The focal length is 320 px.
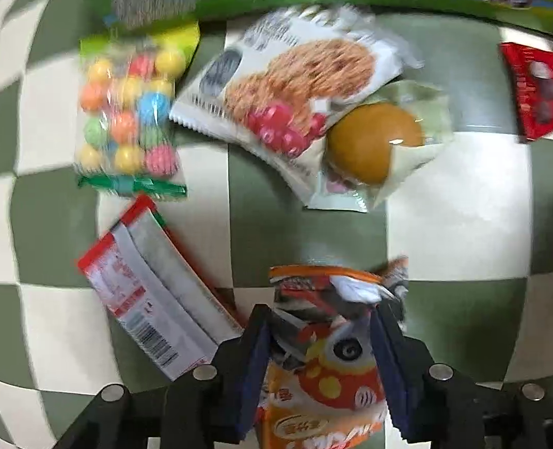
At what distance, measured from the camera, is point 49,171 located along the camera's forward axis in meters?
0.18

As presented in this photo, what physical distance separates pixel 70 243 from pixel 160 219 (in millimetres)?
75

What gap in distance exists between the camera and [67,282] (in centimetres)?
18.1

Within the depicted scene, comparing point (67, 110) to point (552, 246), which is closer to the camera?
point (552, 246)

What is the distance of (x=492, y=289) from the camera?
0.482 feet

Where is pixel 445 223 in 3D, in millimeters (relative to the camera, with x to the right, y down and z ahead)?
(88, -1, 149)

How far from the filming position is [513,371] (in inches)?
5.73

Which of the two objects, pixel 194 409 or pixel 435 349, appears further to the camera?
pixel 435 349

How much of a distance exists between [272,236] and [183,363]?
0.09 metres

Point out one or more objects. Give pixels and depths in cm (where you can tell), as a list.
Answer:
- checkered cloth (462, 220): 14.7 cm
- panda bag (318, 374)

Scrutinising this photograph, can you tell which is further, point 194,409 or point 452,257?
point 452,257

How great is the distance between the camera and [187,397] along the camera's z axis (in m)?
0.07

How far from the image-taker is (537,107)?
12.6cm

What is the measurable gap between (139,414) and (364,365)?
3.63 inches

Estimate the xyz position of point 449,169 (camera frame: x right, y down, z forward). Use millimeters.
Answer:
(89, -29, 146)

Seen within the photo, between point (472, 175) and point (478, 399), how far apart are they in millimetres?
124

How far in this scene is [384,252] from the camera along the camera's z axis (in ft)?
0.51

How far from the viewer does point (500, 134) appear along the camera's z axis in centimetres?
14.0
